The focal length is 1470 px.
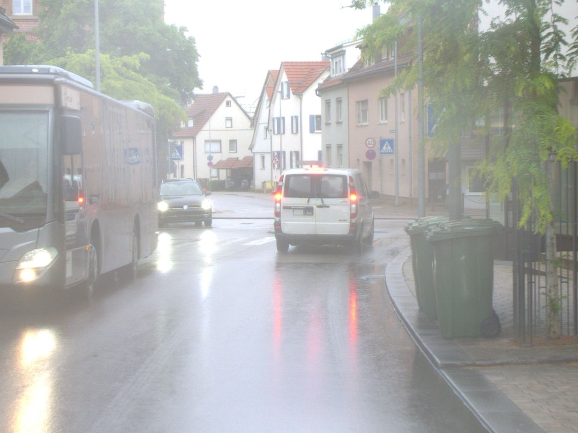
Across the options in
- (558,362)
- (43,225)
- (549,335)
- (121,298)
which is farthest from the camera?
(121,298)

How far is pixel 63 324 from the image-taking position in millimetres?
16863

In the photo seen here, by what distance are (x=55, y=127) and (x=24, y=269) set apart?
1.73 m

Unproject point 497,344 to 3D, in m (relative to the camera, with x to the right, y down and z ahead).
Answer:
(1.90, 1.16, 13.48)

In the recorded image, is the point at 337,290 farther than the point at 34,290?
Yes

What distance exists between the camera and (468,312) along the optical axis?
13.9 metres

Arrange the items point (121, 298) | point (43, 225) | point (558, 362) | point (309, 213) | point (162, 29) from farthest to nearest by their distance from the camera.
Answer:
point (162, 29), point (309, 213), point (121, 298), point (43, 225), point (558, 362)

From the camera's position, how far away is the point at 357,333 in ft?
103

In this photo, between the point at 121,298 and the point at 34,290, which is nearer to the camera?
the point at 34,290

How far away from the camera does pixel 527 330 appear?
13498 millimetres

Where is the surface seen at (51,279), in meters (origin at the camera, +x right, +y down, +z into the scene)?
(-2.77, 0.74, 17.16)

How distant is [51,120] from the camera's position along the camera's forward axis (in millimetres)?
17419

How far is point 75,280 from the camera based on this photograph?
17.3m

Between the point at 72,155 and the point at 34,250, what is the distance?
3.93 ft

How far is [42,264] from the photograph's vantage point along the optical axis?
56.5 ft

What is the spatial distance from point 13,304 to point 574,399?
8.32m

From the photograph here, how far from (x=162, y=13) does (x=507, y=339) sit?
50.2 meters

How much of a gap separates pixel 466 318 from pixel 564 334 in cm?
103

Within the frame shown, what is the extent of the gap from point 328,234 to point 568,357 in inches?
731

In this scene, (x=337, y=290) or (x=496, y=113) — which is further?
(x=337, y=290)

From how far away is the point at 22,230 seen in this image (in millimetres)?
17097

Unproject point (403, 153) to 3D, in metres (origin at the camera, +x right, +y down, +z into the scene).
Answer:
(5.51, -3.04, 71.61)

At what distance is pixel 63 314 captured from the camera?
1742 centimetres
